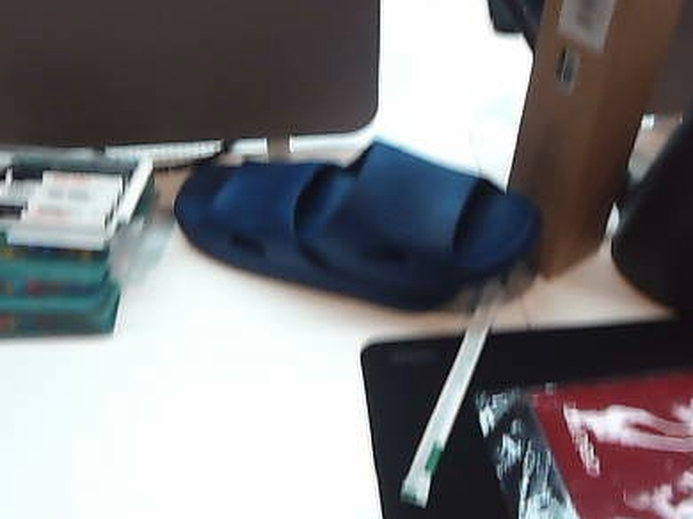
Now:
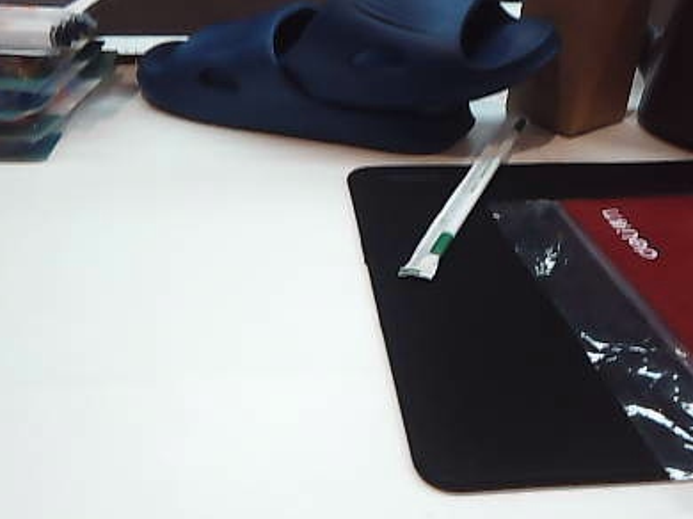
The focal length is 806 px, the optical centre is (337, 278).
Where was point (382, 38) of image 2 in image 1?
[387, 239]
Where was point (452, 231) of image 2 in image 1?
[442, 442]
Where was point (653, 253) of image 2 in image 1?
[596, 469]
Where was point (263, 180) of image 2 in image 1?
[291, 359]
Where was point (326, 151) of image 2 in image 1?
[342, 308]
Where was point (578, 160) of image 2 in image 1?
[552, 323]
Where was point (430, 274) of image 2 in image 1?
[424, 500]
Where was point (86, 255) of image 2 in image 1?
[161, 467]
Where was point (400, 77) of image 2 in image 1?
[402, 266]
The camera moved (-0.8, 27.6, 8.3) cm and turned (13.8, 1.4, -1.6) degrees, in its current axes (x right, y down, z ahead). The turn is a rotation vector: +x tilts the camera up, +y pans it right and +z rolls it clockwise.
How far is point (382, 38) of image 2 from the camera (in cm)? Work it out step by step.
Same point in image 1: (387, 239)
Lens distortion: small
Corrected for the turn = (387, 239) rotated by (-13.8, -1.4, 1.6) degrees = (366, 436)
Parallax in y = 436 - 38 = 398 px
Pixels from centre = 436 - 278 = 158 px
Depth = (focal length * move down - pixels from centre * move ahead) / parallax = (806 * 27.6 - 158 * 8.3) / 398 = (22245.6 - 1311.4) / 398 = 20934.2 / 398 = 52.6 cm
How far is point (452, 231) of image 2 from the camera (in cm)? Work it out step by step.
Same point in image 1: (442, 442)
Lens distortion: small
Corrected for the turn = (442, 442) rotated by (-13.8, -1.4, 1.6) degrees = (422, 661)
Parallax in y = 661 - 231 = 430 px
Pixels from centre = 661 - 278 = 383 px
Depth = (focal length * move down - pixels from centre * move ahead) / parallax = (806 * 27.6 - 383 * 8.3) / 430 = (22245.6 - 3178.9) / 430 = 19066.7 / 430 = 44.3 cm
